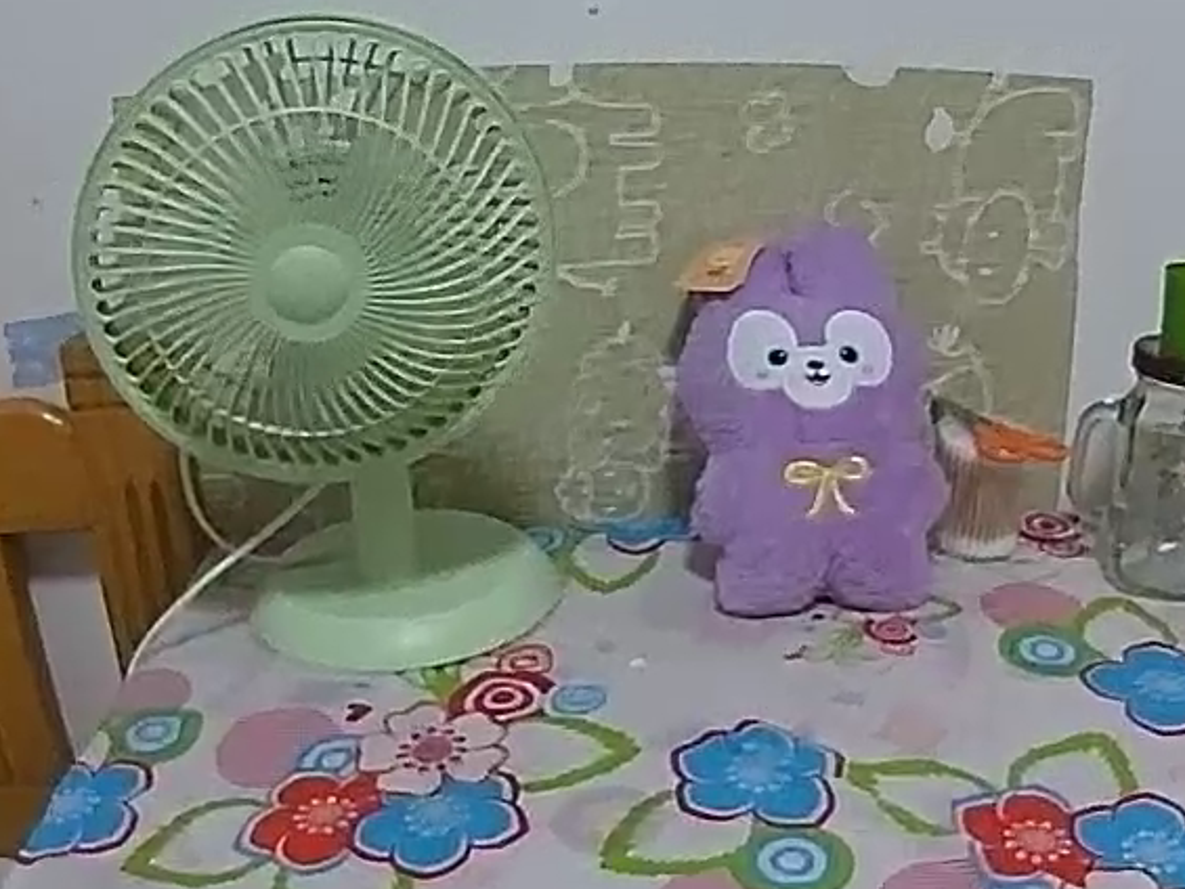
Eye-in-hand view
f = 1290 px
Would the purple plush toy go between two walls 8.1cm apart?
Options: No | Yes
Answer: No
What's nearer the camera in this picture, the purple plush toy or the green desk fan?
Options: the green desk fan | the purple plush toy
Answer: the green desk fan
